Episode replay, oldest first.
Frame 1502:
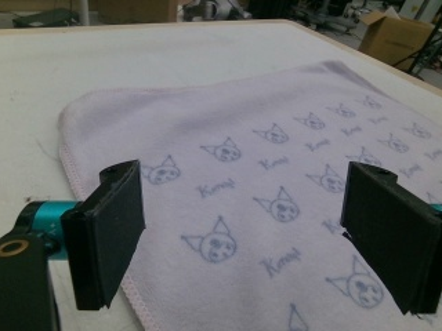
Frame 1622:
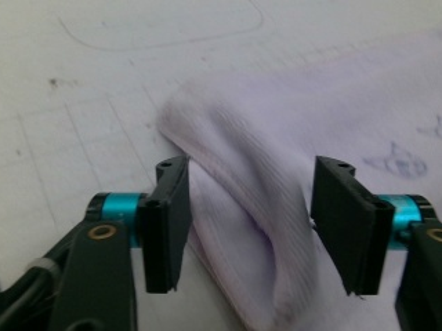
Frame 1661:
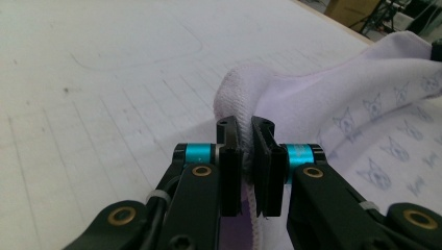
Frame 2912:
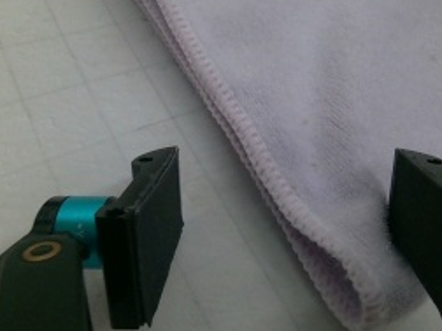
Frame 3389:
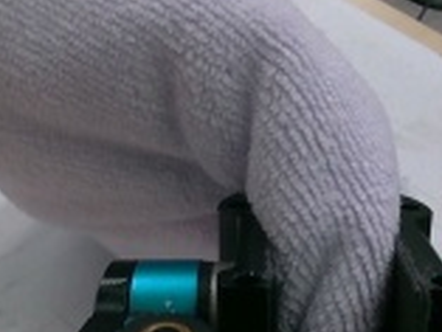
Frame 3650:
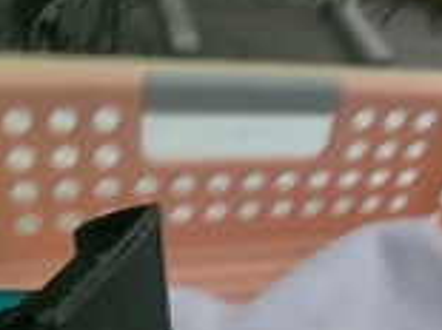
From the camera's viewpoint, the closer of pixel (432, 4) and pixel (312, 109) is pixel (312, 109).
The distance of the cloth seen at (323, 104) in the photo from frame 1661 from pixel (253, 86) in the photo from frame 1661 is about 6.5 cm.
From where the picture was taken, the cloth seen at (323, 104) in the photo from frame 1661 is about 16.8 cm away.
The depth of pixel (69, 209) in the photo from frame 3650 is 26.2 cm.
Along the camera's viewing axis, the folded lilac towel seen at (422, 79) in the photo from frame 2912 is 15.4 cm out.
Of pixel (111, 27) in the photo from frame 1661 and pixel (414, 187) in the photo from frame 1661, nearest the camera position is pixel (414, 187) in the photo from frame 1661.
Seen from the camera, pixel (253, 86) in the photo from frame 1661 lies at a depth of 13.7 cm.
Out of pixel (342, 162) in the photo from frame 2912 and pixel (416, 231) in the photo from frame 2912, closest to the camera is pixel (416, 231) in the photo from frame 2912.
